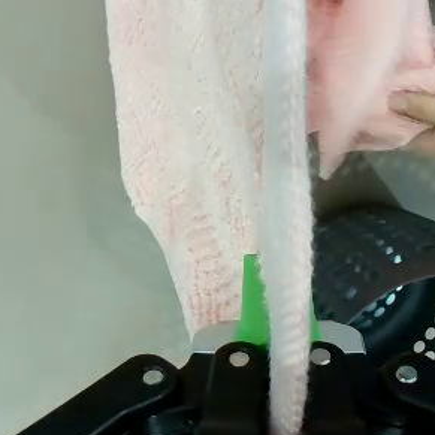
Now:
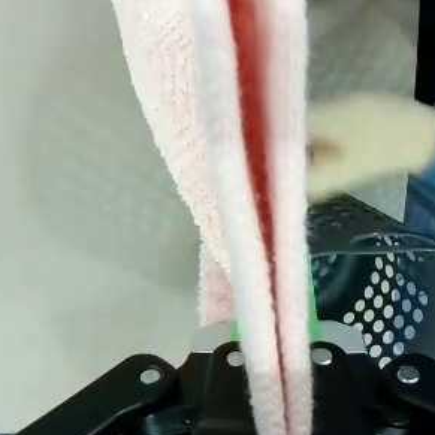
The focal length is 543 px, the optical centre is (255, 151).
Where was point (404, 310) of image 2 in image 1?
out of view
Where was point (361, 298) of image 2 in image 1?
[431, 325]
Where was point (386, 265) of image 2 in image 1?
out of view
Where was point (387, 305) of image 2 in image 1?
out of view
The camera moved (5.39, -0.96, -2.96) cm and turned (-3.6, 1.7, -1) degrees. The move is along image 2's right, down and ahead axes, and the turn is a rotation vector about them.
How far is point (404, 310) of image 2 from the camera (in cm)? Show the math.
In image 1: out of view, so can't triangulate
Depth by eye ≈ 55.8 cm
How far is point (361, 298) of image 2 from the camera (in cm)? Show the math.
In image 1: (431, 325)
Lens distortion: too large to triangulate
Depth by eye ≈ 62.3 cm
